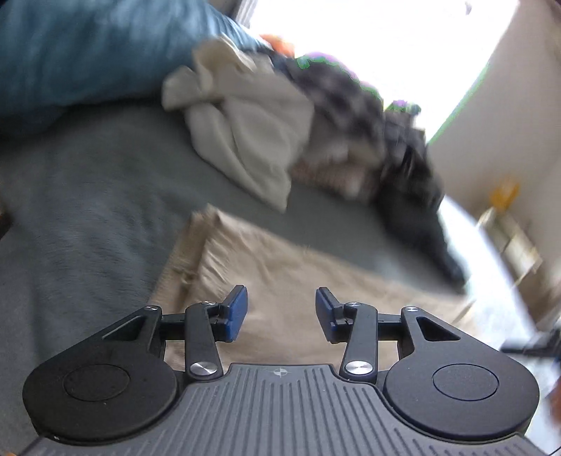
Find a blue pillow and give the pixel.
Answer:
[88, 53]

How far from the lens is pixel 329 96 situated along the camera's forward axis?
376 millimetres

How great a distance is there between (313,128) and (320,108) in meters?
0.04

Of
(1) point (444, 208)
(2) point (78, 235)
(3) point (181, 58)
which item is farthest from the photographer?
(1) point (444, 208)

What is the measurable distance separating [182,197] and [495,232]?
2084mm

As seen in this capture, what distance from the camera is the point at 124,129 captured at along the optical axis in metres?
0.32

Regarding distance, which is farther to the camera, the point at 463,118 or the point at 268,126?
the point at 463,118

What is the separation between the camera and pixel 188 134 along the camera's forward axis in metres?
0.38

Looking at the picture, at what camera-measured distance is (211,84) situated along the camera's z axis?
35.0 centimetres

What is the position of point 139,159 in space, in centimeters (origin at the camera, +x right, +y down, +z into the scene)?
(-18.3, -9.2, 29.5)

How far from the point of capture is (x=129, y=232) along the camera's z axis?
225 millimetres

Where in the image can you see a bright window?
(368, 39)

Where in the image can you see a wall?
(501, 116)

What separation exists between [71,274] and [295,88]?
1.304ft

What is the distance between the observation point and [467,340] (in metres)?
0.06

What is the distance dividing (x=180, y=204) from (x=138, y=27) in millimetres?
267

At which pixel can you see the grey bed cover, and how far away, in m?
(88,218), 0.207 m

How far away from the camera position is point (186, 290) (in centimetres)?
20.7

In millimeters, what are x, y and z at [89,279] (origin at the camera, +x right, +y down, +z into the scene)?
(-159, 40, 173)

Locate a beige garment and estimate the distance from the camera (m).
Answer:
[281,267], 0.241 m

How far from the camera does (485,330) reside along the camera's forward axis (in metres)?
0.42

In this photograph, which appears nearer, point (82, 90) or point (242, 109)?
point (82, 90)
